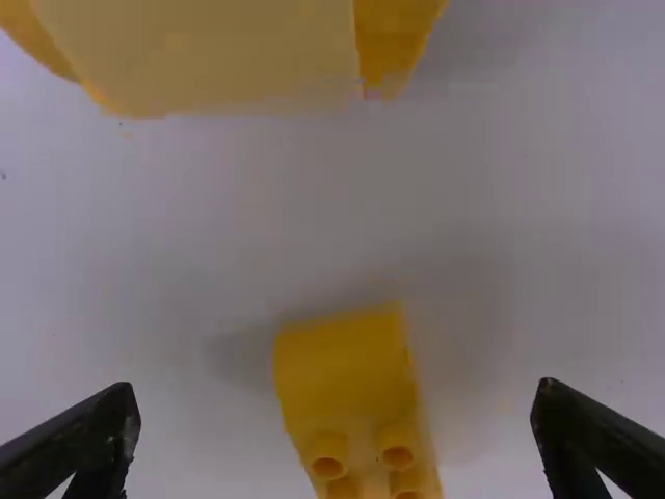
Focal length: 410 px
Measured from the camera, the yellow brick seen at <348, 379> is 9 cm away.
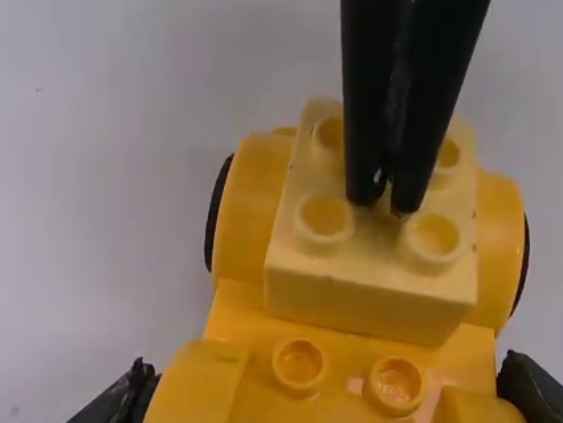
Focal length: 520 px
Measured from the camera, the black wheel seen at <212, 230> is 10 cm away.
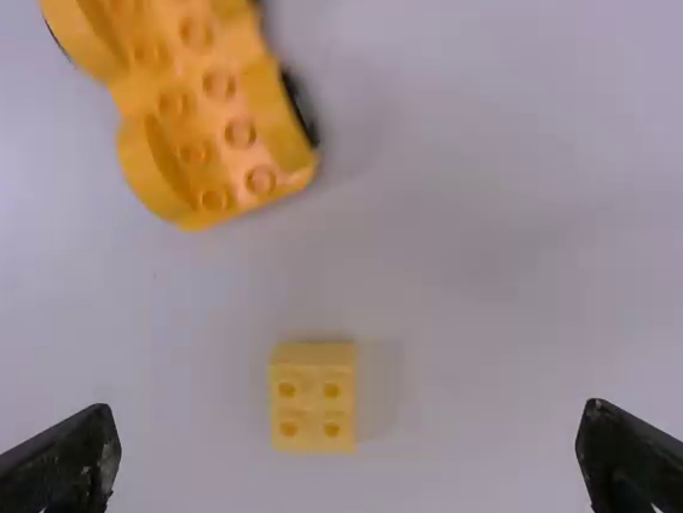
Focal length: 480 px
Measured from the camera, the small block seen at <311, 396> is 17 cm away.
